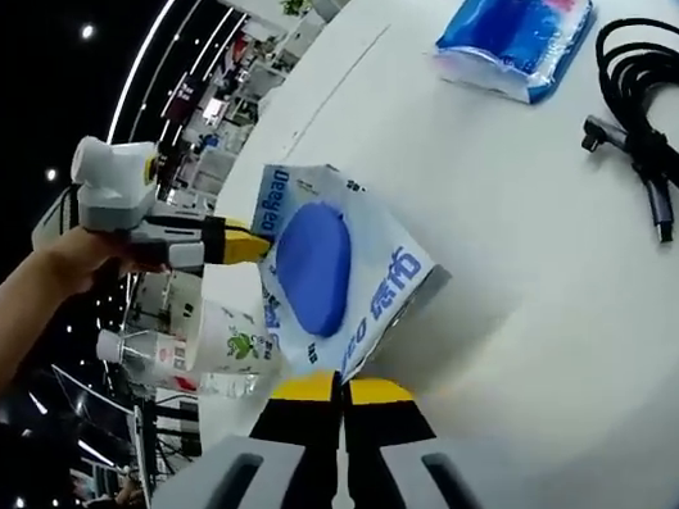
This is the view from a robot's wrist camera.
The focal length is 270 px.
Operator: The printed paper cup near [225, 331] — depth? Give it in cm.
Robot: 20.4
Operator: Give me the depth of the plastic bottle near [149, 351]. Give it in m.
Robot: 0.208
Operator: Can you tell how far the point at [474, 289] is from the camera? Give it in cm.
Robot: 11.4
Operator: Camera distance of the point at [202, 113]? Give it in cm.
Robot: 251.0
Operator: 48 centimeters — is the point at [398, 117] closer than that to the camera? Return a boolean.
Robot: True
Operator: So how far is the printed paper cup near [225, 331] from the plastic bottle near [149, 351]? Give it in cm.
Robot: 10.0
